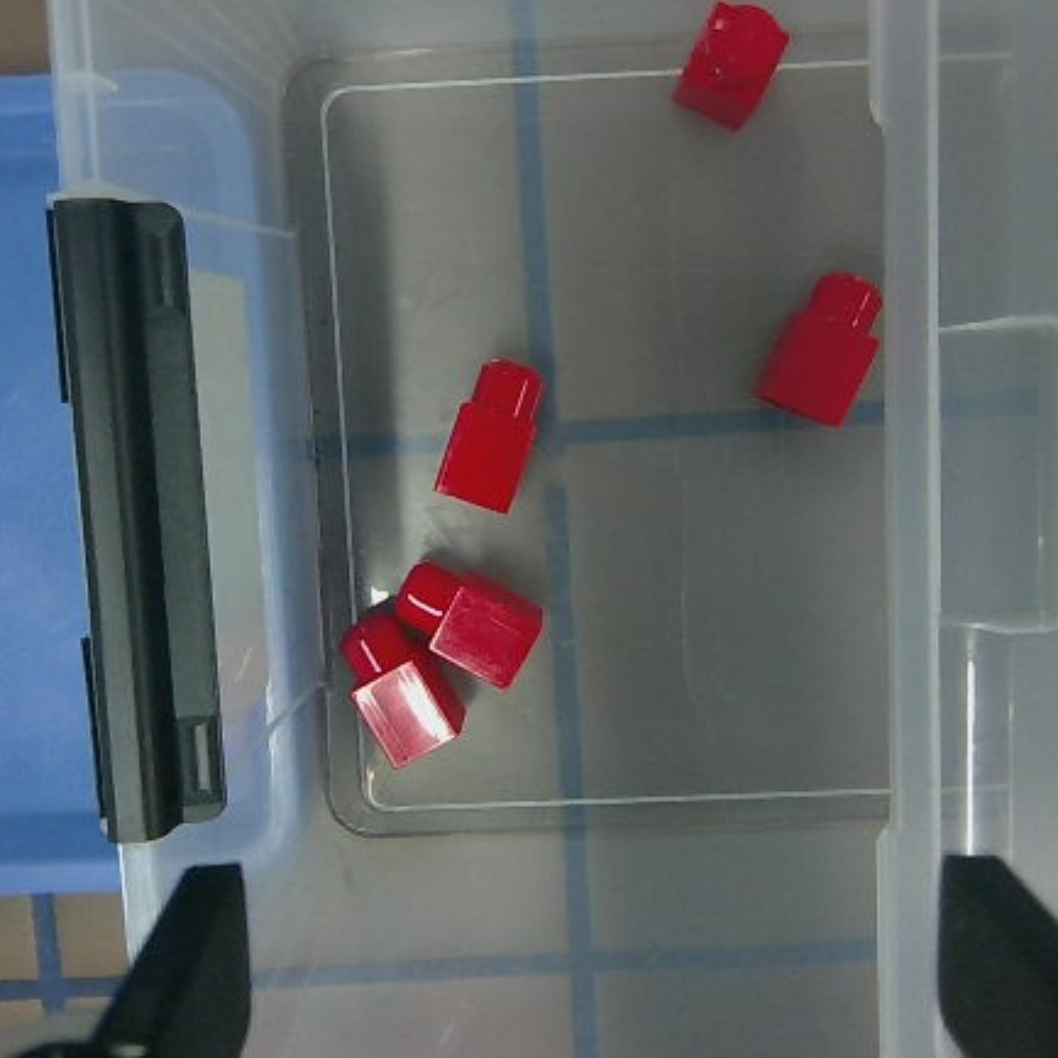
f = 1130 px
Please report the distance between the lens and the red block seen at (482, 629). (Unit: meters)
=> 0.444 m from the camera.
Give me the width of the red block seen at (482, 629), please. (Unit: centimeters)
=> 3.6 cm
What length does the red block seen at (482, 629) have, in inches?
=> About 2.2 in, I think.
